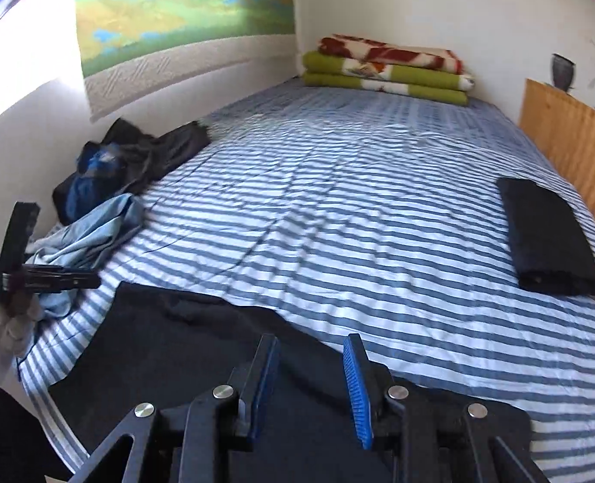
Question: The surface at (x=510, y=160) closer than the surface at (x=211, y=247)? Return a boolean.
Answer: False

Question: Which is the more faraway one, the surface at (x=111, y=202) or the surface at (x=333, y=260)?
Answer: surface at (x=111, y=202)

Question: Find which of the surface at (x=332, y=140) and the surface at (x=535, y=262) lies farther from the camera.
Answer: surface at (x=332, y=140)

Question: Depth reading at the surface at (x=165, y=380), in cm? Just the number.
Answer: 21.9

